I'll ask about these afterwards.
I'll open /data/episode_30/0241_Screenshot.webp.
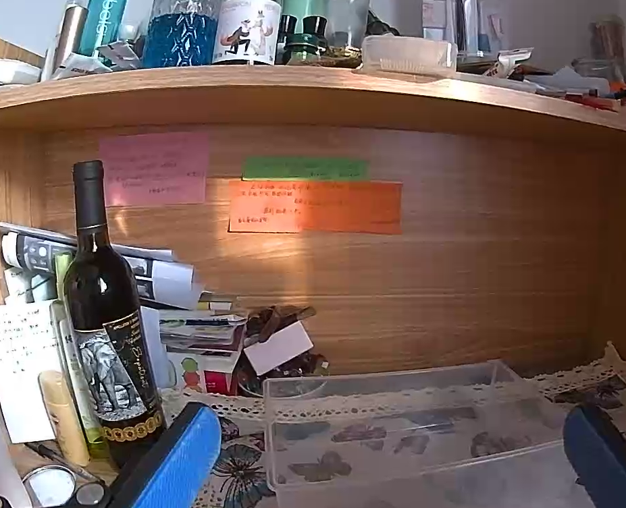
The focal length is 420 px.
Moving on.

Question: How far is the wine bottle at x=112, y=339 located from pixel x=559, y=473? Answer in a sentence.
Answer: The distance is about 39.5 centimetres.

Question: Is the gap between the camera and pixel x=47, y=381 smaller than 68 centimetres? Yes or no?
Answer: yes

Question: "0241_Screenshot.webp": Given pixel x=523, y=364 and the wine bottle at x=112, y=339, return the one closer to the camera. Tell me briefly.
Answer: the wine bottle at x=112, y=339

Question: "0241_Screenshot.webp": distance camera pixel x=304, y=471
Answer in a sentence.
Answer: Its depth is about 35.0 centimetres.

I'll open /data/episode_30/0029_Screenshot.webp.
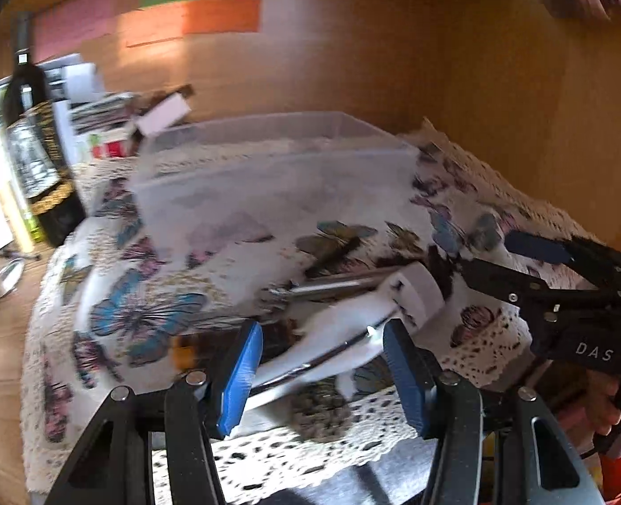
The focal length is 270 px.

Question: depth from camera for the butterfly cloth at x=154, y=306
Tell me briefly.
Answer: Roughly 17.3 centimetres from the viewpoint.

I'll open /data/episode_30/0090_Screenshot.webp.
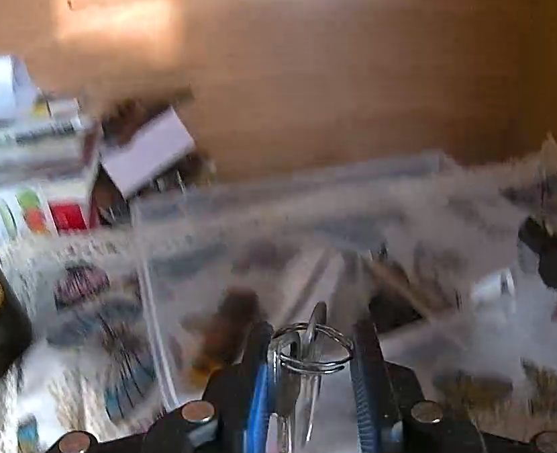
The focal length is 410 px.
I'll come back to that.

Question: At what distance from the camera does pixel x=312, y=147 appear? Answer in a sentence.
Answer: It's 43.5 centimetres away.

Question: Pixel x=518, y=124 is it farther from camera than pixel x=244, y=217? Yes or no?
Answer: yes

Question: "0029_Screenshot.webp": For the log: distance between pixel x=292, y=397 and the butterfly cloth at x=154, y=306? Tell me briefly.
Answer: Approximately 11.7 centimetres.

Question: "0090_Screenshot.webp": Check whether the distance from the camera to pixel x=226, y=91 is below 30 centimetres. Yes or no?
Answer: no

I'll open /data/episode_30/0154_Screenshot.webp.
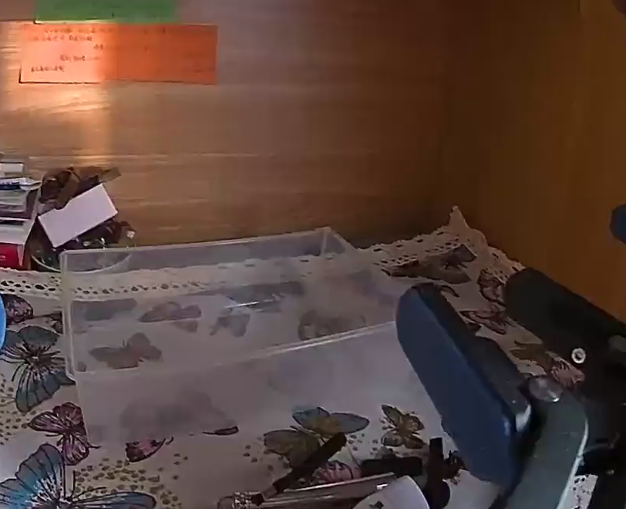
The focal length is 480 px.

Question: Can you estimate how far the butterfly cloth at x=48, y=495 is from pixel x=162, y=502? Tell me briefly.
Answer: Roughly 7.0 centimetres in a straight line.

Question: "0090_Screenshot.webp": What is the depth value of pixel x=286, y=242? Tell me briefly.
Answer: Looks like 34.7 centimetres.

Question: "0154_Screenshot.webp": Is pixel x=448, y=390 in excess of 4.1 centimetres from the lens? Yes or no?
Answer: yes

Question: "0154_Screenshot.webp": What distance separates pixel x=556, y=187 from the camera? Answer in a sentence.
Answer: The camera is 45.9 centimetres from pixel x=556, y=187.

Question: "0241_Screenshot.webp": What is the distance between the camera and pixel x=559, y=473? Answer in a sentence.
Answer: Pixel x=559, y=473 sits about 27.1 centimetres away.

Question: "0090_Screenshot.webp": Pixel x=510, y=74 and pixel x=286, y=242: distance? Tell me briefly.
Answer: Best guess: 37.5 centimetres.

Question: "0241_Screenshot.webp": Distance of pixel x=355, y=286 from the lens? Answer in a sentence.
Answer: It's 51.6 centimetres away.

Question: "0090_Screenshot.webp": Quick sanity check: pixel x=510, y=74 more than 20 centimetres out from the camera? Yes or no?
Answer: yes

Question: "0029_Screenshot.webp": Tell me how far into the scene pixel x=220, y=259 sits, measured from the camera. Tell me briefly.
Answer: Close to 21.2 centimetres.

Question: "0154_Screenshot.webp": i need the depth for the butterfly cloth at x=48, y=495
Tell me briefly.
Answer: Depth: 23.2 centimetres.

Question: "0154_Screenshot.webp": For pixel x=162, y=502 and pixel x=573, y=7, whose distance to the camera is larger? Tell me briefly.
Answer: pixel x=573, y=7

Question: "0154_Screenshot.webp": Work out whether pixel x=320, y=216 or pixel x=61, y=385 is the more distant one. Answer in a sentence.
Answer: My answer is pixel x=320, y=216.

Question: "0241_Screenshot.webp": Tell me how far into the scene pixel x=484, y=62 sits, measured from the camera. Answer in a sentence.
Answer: Its depth is about 28.2 centimetres.

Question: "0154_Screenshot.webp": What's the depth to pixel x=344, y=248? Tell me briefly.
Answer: About 44.3 centimetres.

